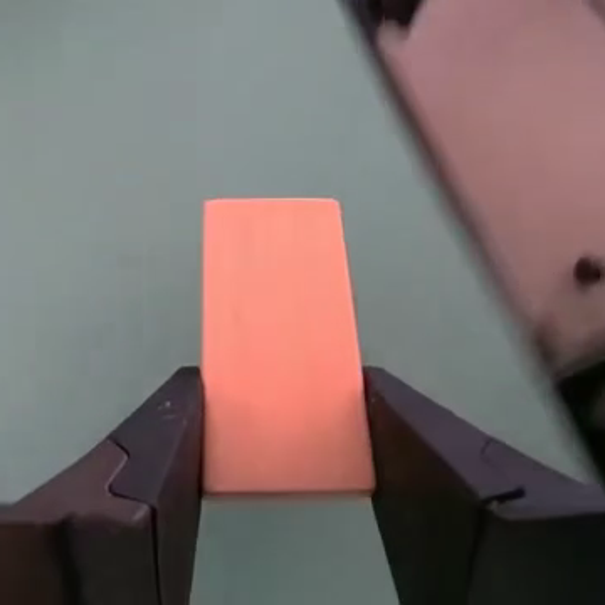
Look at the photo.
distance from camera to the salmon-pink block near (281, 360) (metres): 0.098
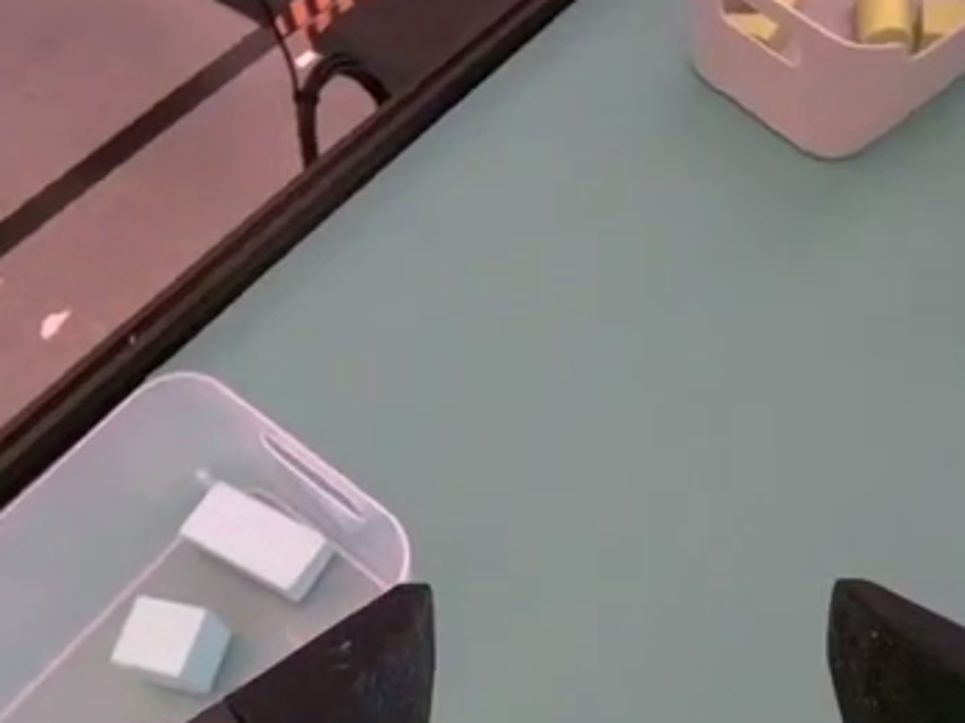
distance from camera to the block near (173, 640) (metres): 0.358
